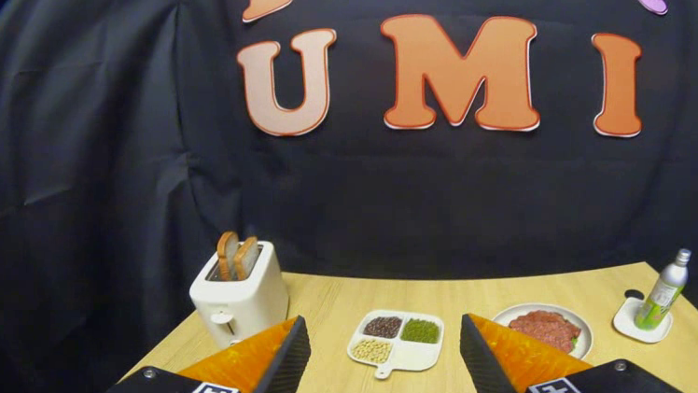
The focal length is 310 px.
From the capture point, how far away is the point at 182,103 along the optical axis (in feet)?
2.776

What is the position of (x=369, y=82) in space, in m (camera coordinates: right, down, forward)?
(0.041, -0.303, 0.665)

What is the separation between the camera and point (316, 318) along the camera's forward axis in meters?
0.587

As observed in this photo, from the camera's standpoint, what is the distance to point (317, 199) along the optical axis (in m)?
0.819

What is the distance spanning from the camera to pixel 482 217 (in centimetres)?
69.1

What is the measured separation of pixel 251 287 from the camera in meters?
0.440

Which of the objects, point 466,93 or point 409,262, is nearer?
point 466,93

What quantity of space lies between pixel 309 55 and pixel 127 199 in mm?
722

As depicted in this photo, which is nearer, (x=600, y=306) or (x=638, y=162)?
(x=600, y=306)

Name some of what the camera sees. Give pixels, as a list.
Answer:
- bottle [664,290]

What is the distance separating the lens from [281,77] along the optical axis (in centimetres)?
73.0

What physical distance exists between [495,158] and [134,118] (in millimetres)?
1033

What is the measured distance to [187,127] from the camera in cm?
86.7

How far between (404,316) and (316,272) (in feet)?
1.381

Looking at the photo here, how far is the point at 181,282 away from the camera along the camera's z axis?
904mm

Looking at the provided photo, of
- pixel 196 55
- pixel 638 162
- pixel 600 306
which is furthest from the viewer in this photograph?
pixel 196 55

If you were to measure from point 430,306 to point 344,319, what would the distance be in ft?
0.599

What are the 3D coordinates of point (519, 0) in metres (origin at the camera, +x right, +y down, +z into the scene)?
(0.372, -0.524, 0.479)
